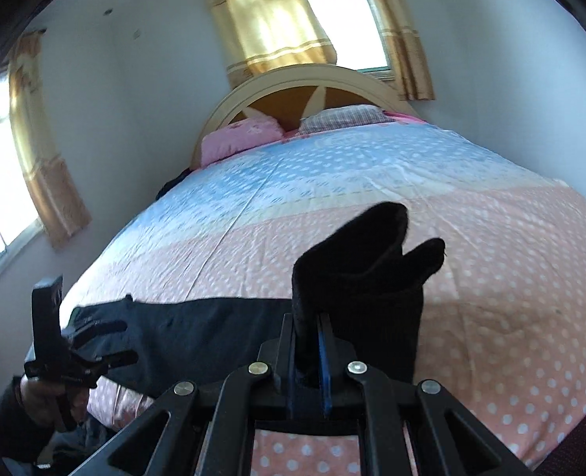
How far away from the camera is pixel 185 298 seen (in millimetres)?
367

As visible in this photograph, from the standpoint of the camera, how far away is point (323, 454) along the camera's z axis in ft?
0.434

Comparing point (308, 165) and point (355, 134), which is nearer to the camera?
point (308, 165)

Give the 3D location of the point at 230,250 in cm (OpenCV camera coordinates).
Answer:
(-12.1, 2.3, 45.6)

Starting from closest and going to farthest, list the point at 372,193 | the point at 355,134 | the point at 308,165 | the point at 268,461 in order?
the point at 268,461
the point at 372,193
the point at 308,165
the point at 355,134

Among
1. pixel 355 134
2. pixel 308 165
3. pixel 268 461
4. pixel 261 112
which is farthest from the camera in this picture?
pixel 261 112

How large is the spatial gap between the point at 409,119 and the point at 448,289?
1.455 meters

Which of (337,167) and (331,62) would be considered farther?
(331,62)

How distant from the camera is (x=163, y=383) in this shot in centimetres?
22.0

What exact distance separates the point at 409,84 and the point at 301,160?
133.6 cm

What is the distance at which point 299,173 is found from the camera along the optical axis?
744mm

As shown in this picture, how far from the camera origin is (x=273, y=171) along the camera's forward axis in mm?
862

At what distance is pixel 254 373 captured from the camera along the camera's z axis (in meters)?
0.071

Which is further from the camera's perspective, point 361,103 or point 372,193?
point 361,103

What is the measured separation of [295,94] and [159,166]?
4.883 ft

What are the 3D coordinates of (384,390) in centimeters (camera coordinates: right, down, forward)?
(2.8, 4.6, 5.9)

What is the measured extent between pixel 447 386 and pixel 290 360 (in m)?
0.161

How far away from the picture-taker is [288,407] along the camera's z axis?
0.195ft

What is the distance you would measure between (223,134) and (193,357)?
1.560 meters

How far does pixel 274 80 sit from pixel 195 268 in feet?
5.630

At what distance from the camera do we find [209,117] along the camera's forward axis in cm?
179.6

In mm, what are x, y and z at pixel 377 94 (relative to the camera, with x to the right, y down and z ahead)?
(622, -1109, 1527)

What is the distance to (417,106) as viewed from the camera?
154.0 cm
